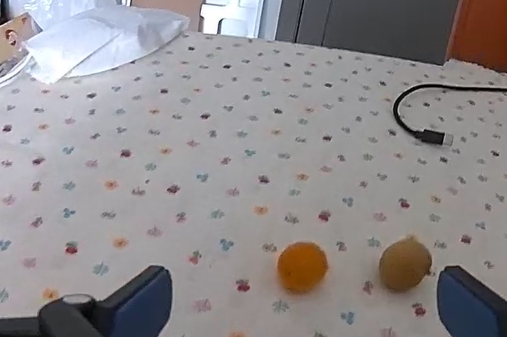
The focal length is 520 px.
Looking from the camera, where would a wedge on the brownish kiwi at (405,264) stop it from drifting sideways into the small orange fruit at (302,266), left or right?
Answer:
left
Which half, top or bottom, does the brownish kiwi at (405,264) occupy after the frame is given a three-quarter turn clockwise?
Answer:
top
